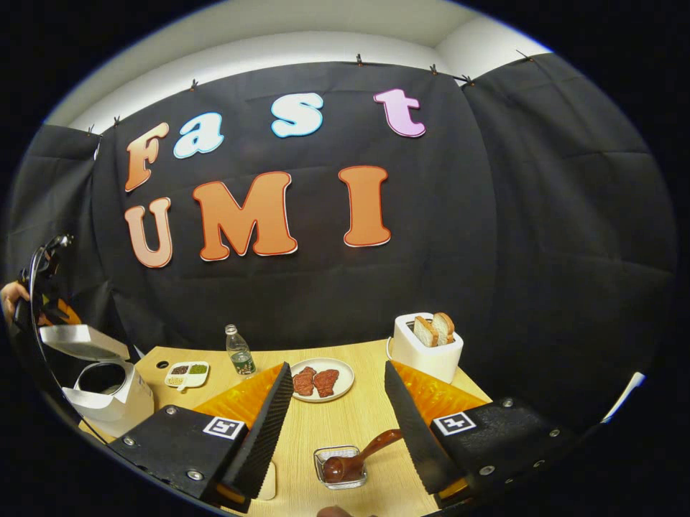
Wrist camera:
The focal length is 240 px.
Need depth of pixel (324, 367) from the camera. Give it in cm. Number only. 61.3
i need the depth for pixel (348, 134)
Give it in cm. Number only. 70.0
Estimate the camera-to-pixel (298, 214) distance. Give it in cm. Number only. 73.5
